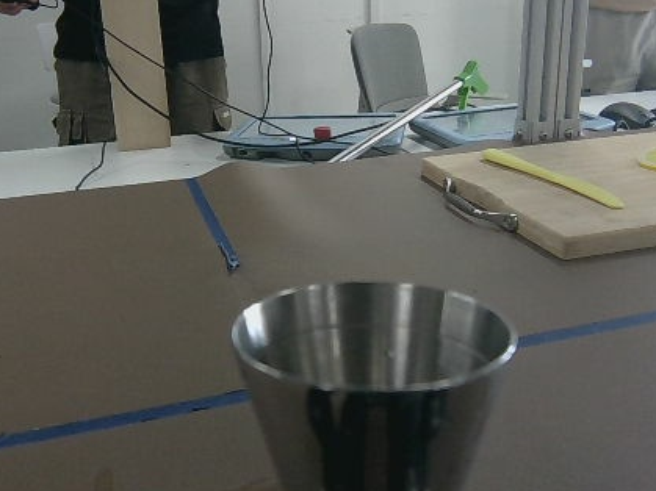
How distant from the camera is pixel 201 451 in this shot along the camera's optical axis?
31.9cm

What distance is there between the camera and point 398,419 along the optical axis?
7.24 inches

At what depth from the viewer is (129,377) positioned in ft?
1.233

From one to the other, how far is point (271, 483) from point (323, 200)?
0.370 meters

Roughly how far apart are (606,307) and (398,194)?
9.93 inches

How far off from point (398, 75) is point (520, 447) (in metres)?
2.084

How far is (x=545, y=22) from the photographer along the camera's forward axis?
75.1 cm

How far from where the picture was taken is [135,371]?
1.255 ft

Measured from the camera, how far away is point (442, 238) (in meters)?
0.547

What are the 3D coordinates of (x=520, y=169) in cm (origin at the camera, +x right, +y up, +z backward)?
(16.9, 6.7, -64.1)

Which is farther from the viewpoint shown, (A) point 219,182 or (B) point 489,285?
(A) point 219,182

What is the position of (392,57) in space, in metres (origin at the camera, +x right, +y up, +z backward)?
(0.201, 0.591, -2.253)

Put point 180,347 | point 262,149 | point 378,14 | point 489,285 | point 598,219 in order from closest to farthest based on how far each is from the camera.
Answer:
point 180,347 < point 489,285 < point 598,219 < point 262,149 < point 378,14

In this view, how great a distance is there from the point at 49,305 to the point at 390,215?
0.275 m

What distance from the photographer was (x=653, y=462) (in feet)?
0.997

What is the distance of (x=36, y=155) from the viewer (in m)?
1.264

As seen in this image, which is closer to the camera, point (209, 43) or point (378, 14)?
point (209, 43)

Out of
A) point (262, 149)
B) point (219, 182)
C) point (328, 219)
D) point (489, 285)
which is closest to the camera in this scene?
point (489, 285)

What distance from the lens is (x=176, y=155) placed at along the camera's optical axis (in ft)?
4.054

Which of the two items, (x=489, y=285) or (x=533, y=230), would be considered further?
(x=533, y=230)

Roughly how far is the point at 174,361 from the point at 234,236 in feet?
0.614

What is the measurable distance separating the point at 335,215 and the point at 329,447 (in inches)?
16.59

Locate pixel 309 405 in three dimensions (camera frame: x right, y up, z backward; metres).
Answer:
(-0.005, -0.041, -0.188)
